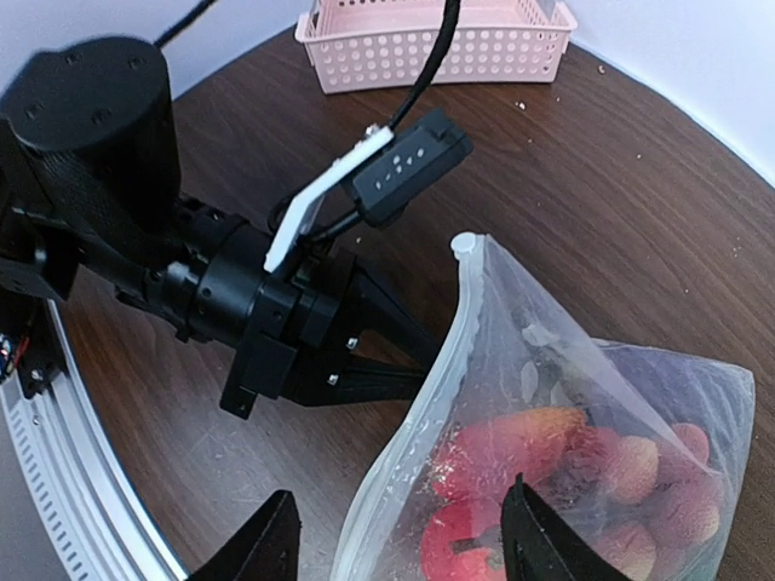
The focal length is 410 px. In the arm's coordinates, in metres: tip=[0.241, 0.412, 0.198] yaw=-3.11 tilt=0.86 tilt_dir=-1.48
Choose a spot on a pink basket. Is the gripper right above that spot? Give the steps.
Pink basket: at (365, 42)
Going straight down, the gripper lands at: (419, 485)
Gap right in the picture: about -0.034 m
Gap up in the picture: about 0.386 m
Picture right, in the arm's axes = (cos(yaw), sin(yaw)) = (cos(-3.11), sin(-3.11)) = (-1.000, -0.032)
Picture up, in the arm's axes = (-sin(yaw), cos(yaw)) = (0.032, -1.000)
Move = gap right * picture right + gap up * picture up = -0.034 * (-1.000, -0.032) + 0.386 * (0.032, -1.000) = (0.046, -0.385) m
Target = tip + move = (0.241, 0.412) + (0.046, -0.385) = (0.287, 0.027) m
Distance to move = sqrt(0.046^2 + (-0.385)^2) = 0.388 m
Lined up (within 0.02 m)? 0.388 >= 0.02, so no
